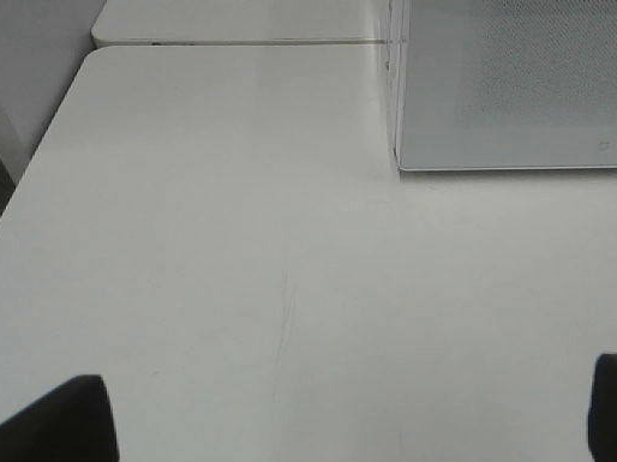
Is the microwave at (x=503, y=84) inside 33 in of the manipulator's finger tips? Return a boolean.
true
